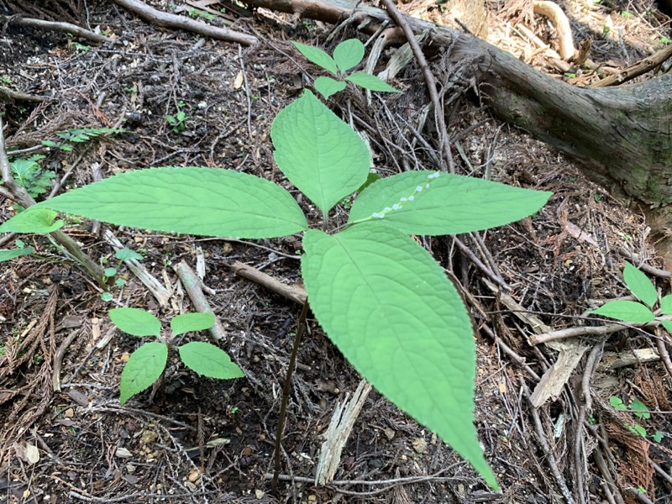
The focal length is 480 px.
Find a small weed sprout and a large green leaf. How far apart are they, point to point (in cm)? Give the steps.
Small weed sprout: pixel (161, 350), depth ~ 31.7 cm
Large green leaf: pixel (188, 202), depth ~ 21.0 cm
Gap in the image plane ~ 10.0 cm
Depth gap = 31.7 - 21.0 = 10.7 cm
Straight-line distance = sqrt(gap in the image plane**2 + depth gap**2) = sqrt(10.0**2 + 10.7**2) = 14.6 cm
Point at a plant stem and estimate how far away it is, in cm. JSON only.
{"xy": [286, 398], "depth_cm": 27.7}
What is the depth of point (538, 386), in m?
0.41
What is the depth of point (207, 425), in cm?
33.7
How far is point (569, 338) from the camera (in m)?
0.45
